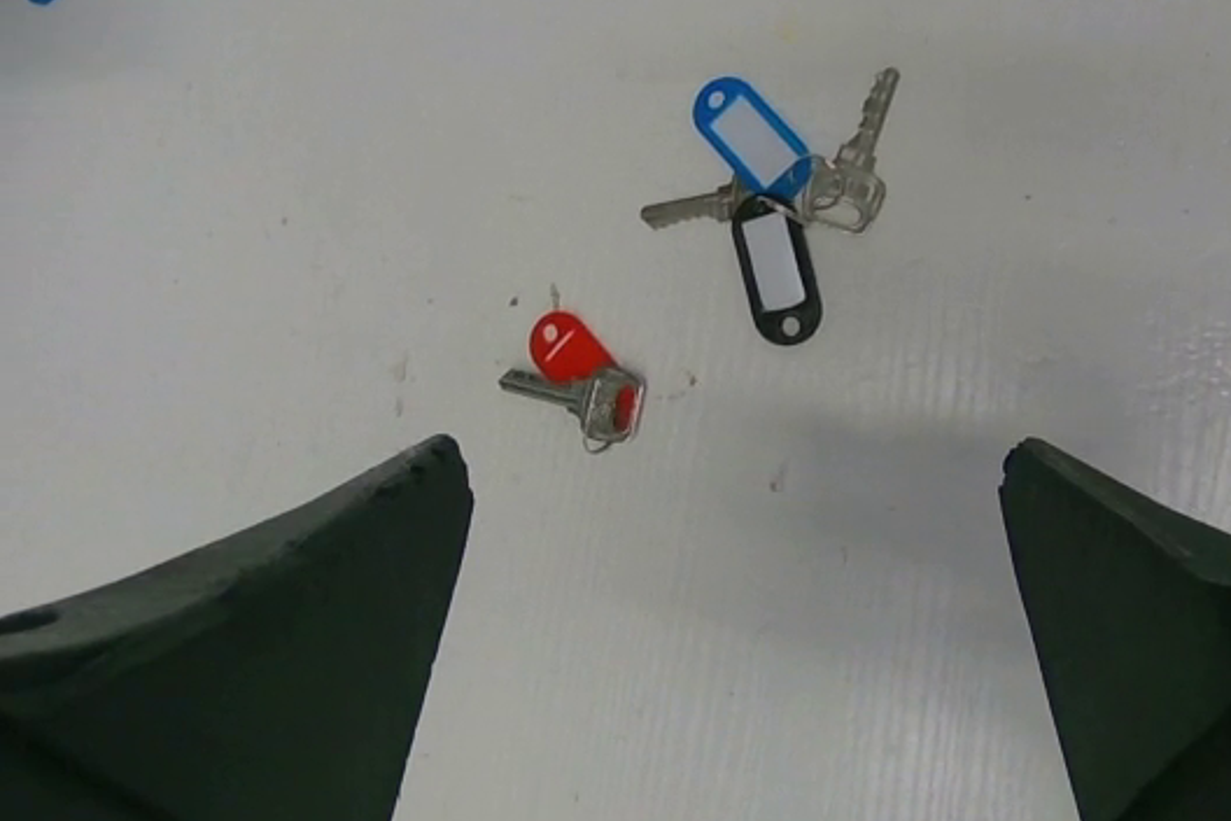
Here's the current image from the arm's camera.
Given a maximum jaw aperture of 5 centimeters, is the blue-tagged key @ x=737, y=122 too wide to be grasped between the jaws?

no

Going by the picture alone, is the blue-tagged key @ x=737, y=122 up or down from the red-tagged key @ x=567, y=353? One word.

up

